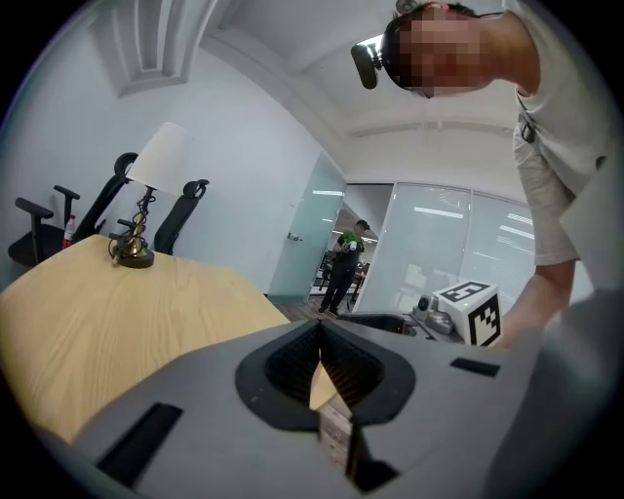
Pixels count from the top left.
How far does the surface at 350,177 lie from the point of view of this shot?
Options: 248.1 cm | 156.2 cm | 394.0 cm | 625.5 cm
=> 248.1 cm
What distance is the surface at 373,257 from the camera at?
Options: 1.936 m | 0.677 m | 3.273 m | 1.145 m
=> 1.936 m
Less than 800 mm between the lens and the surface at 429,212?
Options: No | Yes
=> No
